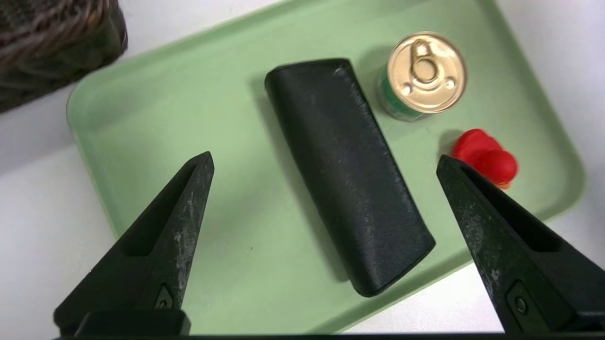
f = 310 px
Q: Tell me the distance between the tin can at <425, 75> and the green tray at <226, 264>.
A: Best guess: 21.7 cm.
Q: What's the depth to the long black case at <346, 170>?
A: 22.2 cm.
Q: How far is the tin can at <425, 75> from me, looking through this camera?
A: Somewhere near 23.9 cm.
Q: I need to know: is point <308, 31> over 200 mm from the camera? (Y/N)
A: Y.
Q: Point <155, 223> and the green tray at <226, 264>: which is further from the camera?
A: The green tray at <226, 264> is more distant.
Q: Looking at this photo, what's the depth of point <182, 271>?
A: Close to 8.8 cm.
